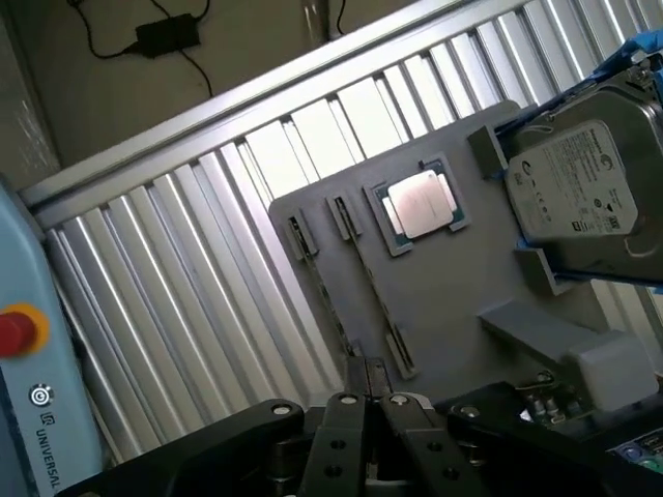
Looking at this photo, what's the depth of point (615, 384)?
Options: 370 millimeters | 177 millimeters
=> 177 millimeters
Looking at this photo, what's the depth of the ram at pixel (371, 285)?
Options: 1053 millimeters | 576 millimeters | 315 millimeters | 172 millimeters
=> 315 millimeters
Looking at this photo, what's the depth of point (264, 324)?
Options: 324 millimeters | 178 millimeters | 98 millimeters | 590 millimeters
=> 324 millimeters
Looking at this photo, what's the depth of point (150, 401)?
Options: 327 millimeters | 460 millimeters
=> 327 millimeters
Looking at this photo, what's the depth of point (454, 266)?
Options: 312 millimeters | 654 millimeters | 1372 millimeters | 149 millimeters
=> 312 millimeters
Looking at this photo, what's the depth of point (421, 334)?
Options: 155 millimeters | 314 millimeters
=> 314 millimeters
